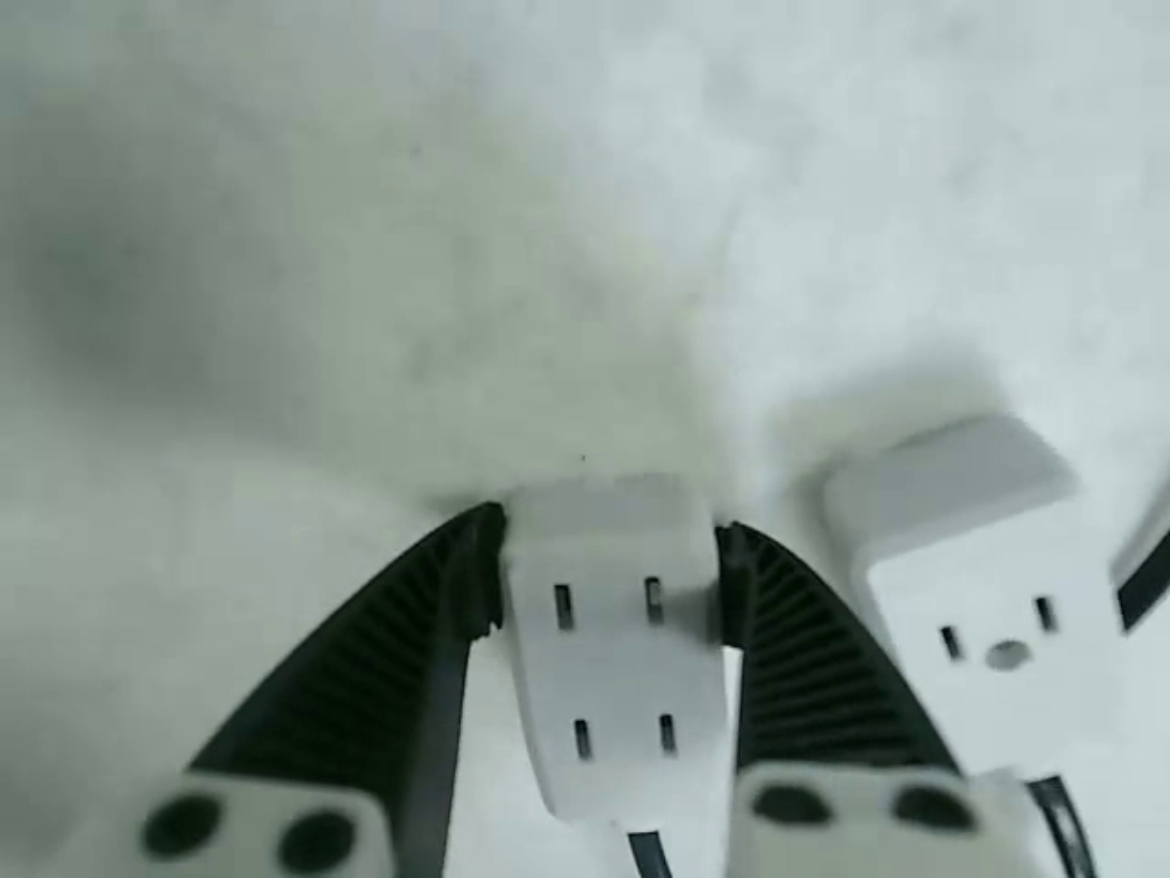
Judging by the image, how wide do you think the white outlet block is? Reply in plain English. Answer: Side to side, the width of the white outlet block is about 3.1 cm.
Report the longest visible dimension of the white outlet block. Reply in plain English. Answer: Based on the photo, the length of the white outlet block is estimated at 5.6 cm.
